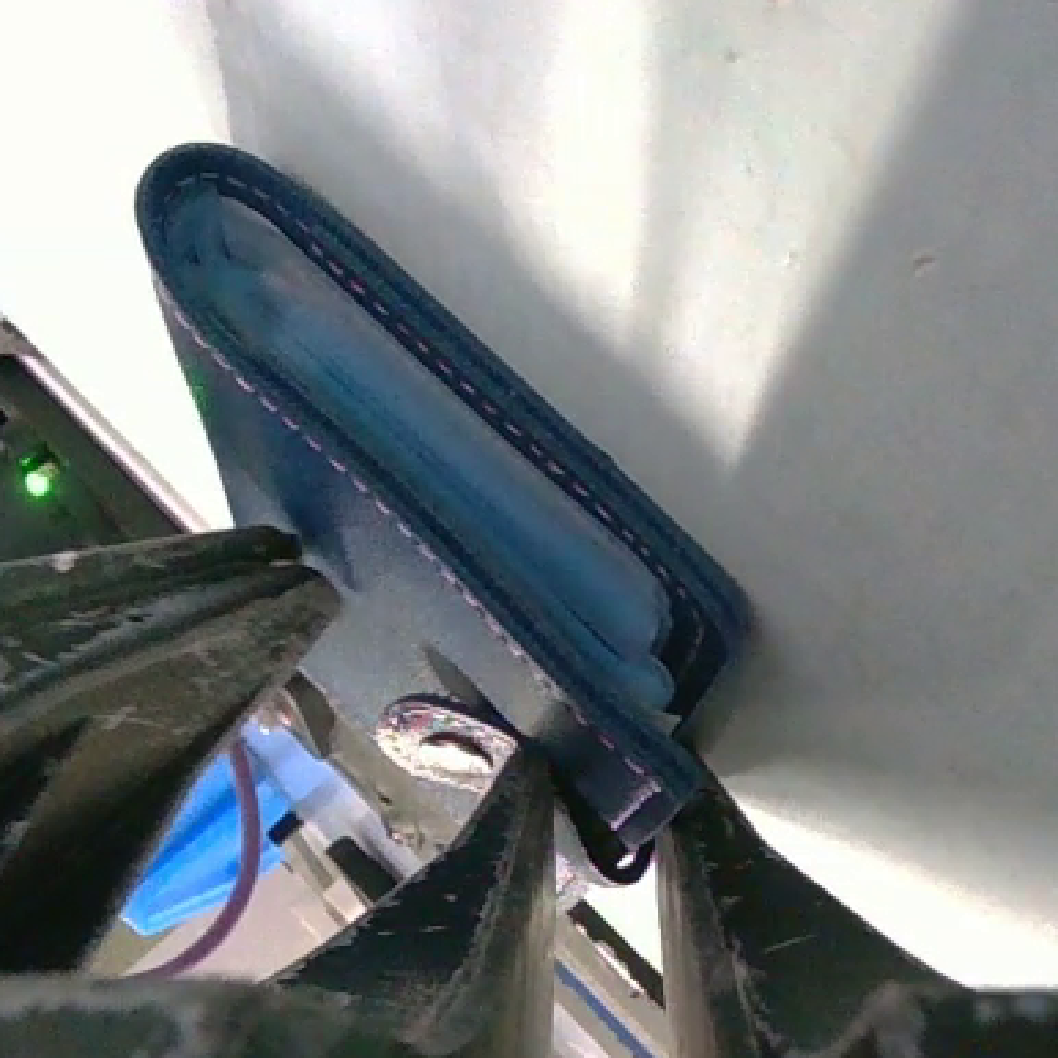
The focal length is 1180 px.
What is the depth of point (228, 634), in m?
0.131
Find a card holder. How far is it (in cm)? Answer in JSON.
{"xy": [538, 607], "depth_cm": 10.6}
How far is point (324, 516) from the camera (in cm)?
12.5
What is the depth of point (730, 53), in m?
0.062
